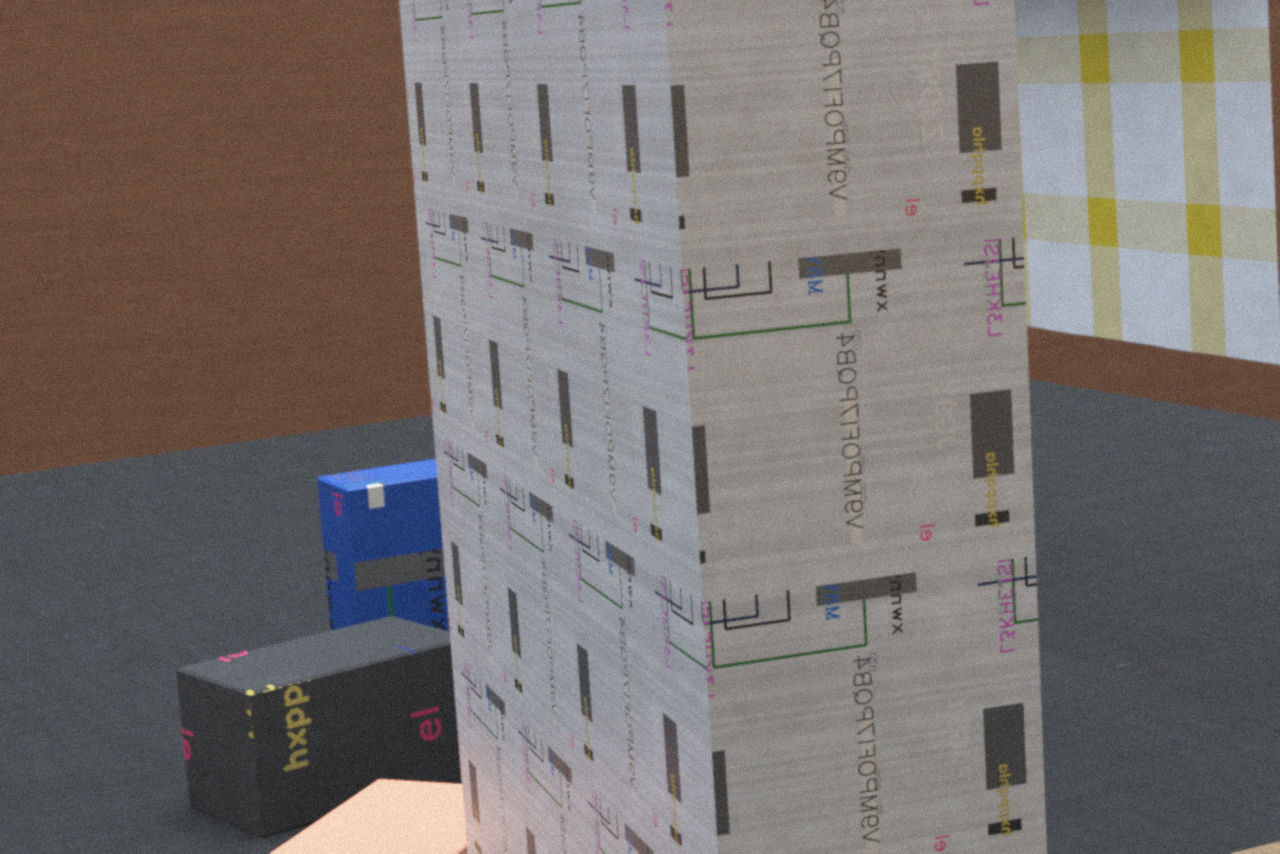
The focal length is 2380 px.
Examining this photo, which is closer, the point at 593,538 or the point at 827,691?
the point at 827,691

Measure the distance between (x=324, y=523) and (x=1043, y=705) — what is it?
0.264 meters

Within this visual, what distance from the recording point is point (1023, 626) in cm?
38.7

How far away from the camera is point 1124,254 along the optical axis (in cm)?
69.7

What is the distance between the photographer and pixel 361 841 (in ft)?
1.949

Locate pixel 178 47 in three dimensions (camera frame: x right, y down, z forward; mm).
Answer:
(-691, -568, 3567)

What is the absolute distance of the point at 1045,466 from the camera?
3.756 ft

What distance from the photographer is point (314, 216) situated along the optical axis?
11.931 ft

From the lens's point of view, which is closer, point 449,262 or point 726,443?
point 726,443

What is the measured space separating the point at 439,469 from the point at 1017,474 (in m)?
0.196

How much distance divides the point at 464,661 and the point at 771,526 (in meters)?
0.187

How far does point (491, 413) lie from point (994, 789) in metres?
0.148

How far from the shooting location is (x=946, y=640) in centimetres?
38.3

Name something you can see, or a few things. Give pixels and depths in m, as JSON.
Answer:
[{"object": "box", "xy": [318, 722], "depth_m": 0.686}]

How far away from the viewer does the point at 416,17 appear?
517 millimetres

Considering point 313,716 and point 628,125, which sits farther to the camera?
point 313,716

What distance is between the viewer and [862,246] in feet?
1.212

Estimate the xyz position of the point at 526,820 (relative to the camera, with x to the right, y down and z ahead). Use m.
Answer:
(-0.024, 0.083, 0.502)
